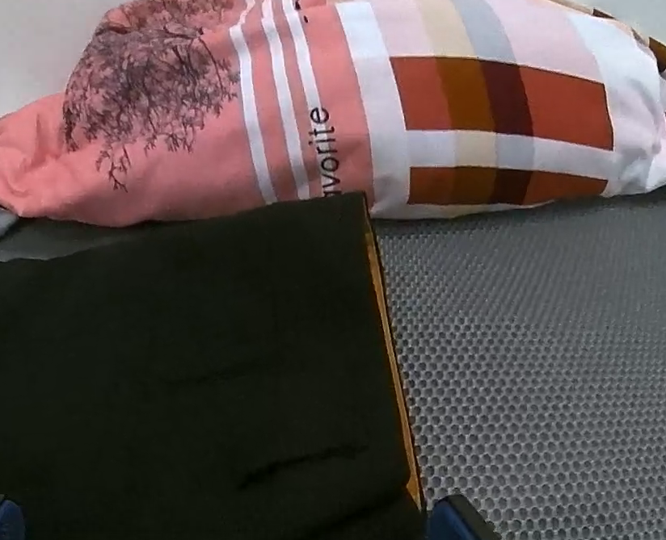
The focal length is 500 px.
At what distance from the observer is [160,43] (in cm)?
35.3

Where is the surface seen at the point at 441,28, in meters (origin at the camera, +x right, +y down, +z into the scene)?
(0.083, -0.170, 0.316)

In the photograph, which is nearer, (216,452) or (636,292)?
(216,452)

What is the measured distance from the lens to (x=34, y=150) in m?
0.38

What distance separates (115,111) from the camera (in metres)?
0.35

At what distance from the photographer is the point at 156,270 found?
0.849 ft

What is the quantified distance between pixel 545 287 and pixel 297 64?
21.4cm

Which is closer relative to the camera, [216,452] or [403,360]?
[216,452]

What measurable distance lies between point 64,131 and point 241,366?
12.09 inches

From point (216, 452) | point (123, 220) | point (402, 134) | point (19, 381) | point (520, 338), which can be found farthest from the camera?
point (123, 220)

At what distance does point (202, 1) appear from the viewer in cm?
41.7

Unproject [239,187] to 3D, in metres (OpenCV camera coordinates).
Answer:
(-0.062, -0.057, 0.333)

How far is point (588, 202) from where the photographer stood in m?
0.38

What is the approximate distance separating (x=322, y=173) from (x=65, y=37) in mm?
330

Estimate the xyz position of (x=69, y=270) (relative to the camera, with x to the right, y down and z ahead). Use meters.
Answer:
(-0.158, -0.004, 0.274)

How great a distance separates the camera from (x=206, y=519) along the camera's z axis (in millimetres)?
158

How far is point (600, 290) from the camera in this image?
29.8 cm

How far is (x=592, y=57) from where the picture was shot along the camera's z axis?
33.4 cm

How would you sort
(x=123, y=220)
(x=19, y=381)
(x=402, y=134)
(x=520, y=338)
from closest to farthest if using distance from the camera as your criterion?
(x=19, y=381), (x=520, y=338), (x=402, y=134), (x=123, y=220)

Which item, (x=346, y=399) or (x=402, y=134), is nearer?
(x=346, y=399)

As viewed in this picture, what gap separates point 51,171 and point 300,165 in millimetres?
213

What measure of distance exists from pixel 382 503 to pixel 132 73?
1.117 ft

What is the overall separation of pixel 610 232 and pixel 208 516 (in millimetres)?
346
